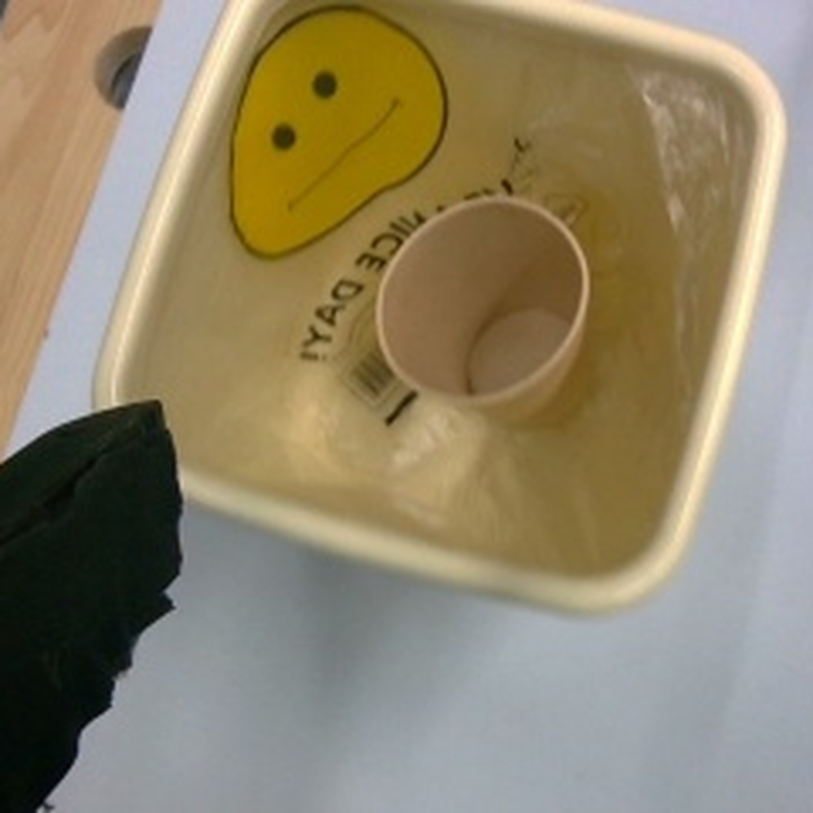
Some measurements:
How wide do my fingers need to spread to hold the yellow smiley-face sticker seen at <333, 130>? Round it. approximately 7 cm
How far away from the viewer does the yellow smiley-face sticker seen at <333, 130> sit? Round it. approximately 24 cm
